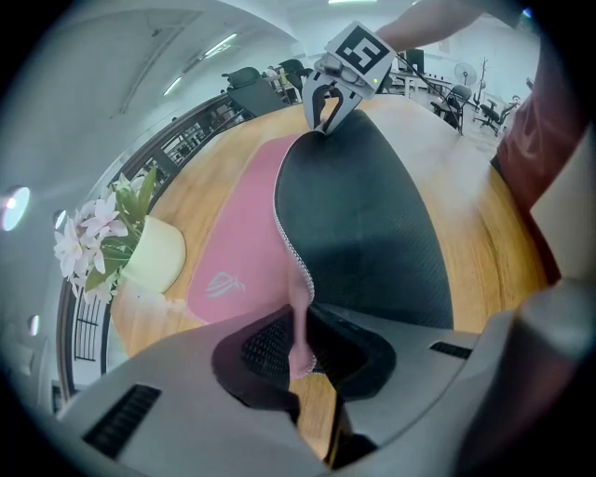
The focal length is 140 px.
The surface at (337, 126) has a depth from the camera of 21 centimetres.
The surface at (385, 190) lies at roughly 14 centimetres from the camera.
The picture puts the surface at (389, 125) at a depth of 23 centimetres.
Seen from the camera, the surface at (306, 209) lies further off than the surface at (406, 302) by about 5 centimetres.
